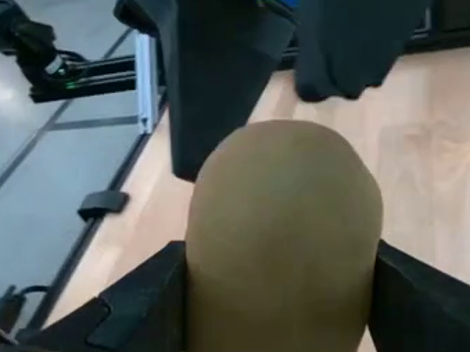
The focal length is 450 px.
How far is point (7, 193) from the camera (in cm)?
215.8
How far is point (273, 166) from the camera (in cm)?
8.7
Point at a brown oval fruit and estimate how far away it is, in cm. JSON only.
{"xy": [286, 208], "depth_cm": 8.4}
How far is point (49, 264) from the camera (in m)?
1.696
